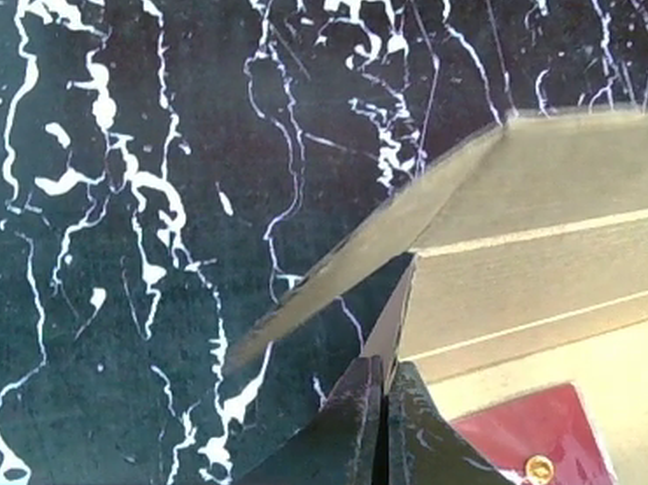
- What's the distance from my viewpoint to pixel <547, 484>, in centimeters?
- 25.1cm.
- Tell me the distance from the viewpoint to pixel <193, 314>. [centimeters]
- 25.9cm.
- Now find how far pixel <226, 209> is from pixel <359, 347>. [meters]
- 0.075m.
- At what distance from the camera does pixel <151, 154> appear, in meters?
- 0.279m.
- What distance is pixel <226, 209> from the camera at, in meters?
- 0.275m.
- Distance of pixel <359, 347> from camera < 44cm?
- Yep.
